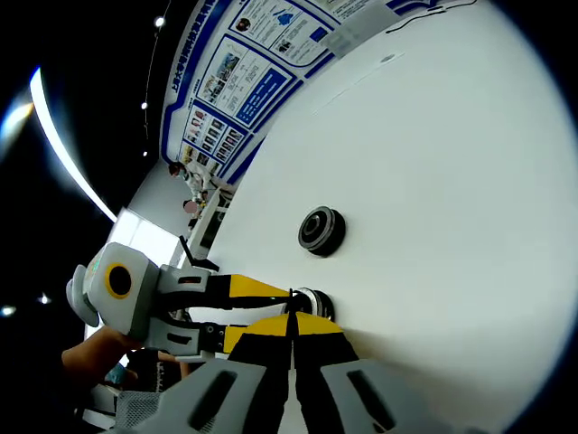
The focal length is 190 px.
In terms of distance to the camera, between the small metal wheel seen at (313, 303) and the surface at (407, 263) the larger belongs to the small metal wheel seen at (313, 303).
As the crow flies, the surface at (168, 249) to the small metal wheel seen at (313, 303) is 413.3 centimetres.
The picture puts the surface at (168, 249) at a depth of 331.7 centimetres.
The picture puts the surface at (198, 333) at a depth of 11.2 centimetres.
The distance between the lens and the surface at (443, 136) is 10.7 centimetres.
